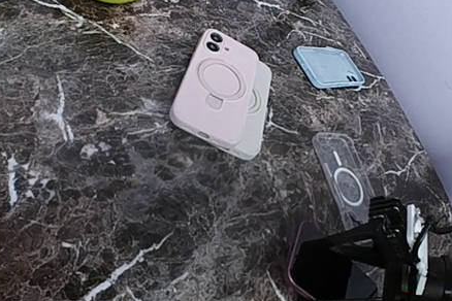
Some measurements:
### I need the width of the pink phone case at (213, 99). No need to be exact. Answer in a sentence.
I'd put it at 7cm.

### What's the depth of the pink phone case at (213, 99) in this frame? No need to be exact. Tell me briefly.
Approximately 34cm.

